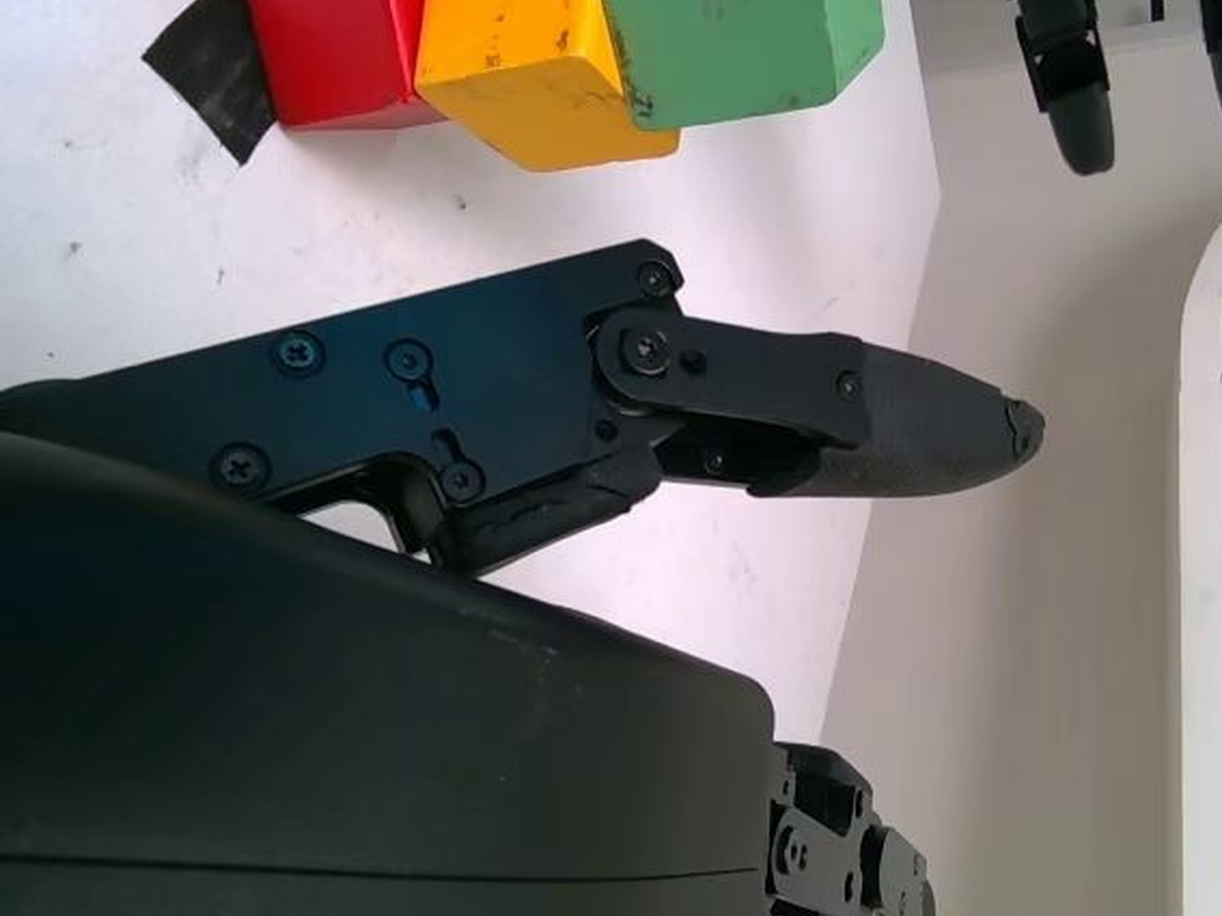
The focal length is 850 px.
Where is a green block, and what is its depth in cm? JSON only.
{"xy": [725, 37], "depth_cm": 17.5}
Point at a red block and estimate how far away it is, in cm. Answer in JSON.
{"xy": [337, 16], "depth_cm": 19.5}
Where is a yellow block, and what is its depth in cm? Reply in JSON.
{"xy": [520, 65], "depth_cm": 17.9}
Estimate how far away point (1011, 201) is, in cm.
120.1
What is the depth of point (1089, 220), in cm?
116.1
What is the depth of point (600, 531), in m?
0.37
